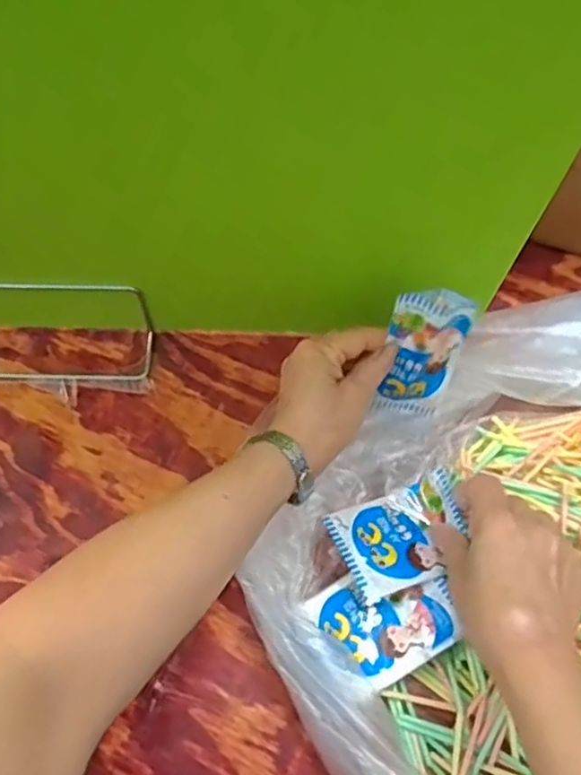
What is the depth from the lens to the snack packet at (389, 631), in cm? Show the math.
Edge pixels: (341, 645), (443, 579)
True size across the line of sight ≈ 8.1 cm
Size in pixels = √((443 - 341)² + (645 - 579)²) = 121 px
Focal length ≈ 660 px
Depth = focal length · true size / size in pixels = 660 · 8.1 / 121 = 44.2 cm
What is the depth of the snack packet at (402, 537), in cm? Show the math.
Edge pixels: (345, 565), (463, 514)
True size across the line of sight ≈ 9.0 cm
Size in pixels = √((463 - 345)² + (565 - 514)²) = 129 px
Depth = focal length · true size / size in pixels = 660 · 9.0 / 129 = 46.0 cm
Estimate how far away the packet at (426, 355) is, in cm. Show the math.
Edge pixels: (441, 288), (407, 408)
True size across the line of sight ≈ 9.2 cm
Size in pixels = √((441 - 407)² + (408 - 288)²) = 125 px
Depth = focal length · true size / size in pixels = 660 · 9.2 / 125 = 48.6 cm
